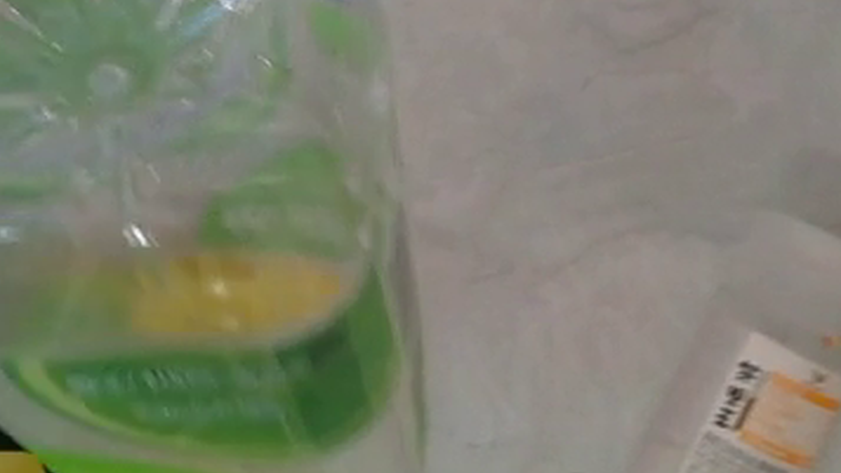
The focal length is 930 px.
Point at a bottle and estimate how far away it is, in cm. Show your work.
Pixel: (736, 436)
Edges: (666, 394), (812, 465)
Size in pixels = √((812 - 666)² + (465 - 394)²) = 162 px
Physical size ≈ 5.7 cm
Depth = focal length × physical size / size in pixels = 930 × 5.7 / 162 = 32.7 cm
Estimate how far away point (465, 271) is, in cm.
52.5
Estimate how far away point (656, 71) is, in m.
0.481
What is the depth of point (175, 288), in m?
0.109
